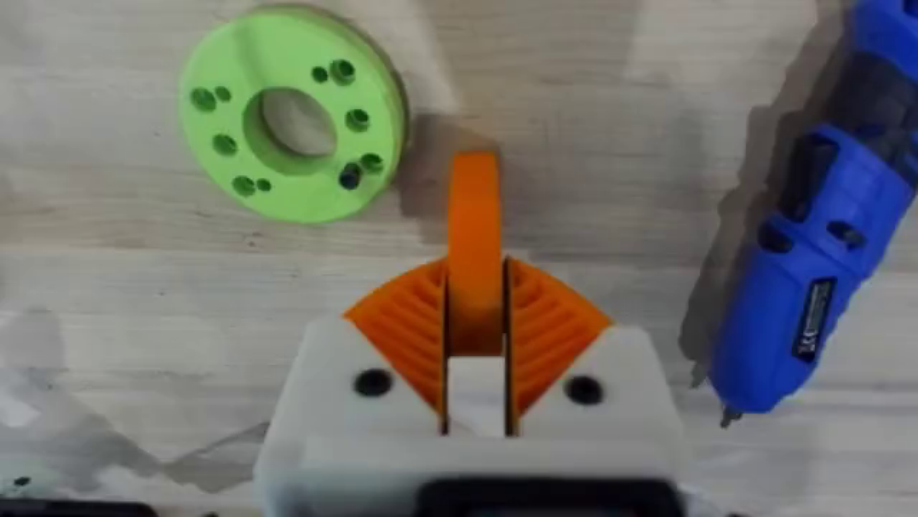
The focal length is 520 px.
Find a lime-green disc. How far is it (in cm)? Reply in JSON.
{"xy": [284, 49], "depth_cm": 19.5}
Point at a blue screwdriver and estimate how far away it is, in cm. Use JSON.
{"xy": [824, 237], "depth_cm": 21.4}
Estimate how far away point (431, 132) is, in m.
0.233
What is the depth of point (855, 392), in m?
0.320
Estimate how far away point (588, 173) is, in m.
0.243
